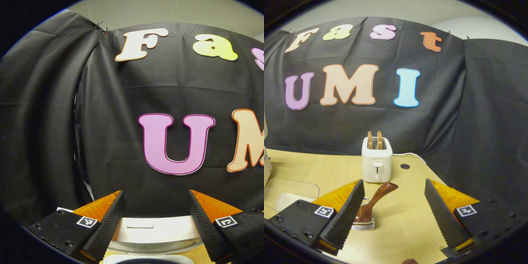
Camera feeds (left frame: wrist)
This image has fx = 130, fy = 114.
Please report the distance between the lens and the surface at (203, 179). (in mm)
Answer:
Approx. 396 millimetres.
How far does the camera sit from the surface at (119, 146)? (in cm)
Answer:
Approx. 50.8 centimetres.
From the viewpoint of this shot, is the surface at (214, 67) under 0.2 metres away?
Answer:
No.
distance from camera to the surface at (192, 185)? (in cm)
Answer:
Approx. 41.0 centimetres.
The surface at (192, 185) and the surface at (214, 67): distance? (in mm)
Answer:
Approx. 583 millimetres.
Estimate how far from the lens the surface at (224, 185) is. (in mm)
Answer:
Approx. 361 millimetres.
